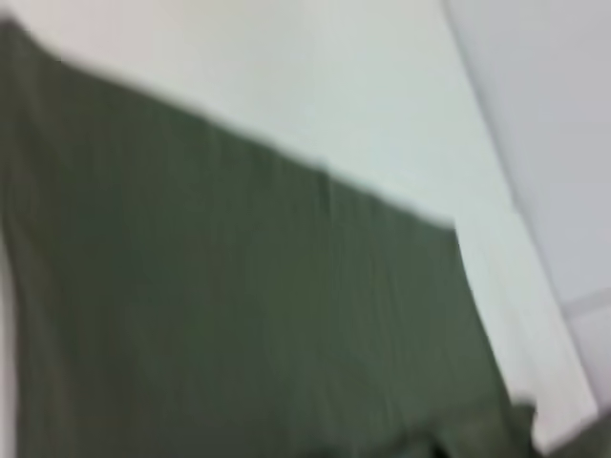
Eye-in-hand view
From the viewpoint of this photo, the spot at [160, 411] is 27 cm away.
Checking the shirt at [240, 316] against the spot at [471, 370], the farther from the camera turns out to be the spot at [471, 370].
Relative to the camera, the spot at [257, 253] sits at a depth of 38 cm.
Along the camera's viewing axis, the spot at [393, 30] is 80 cm out.
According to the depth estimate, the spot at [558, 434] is 65 cm from the camera.
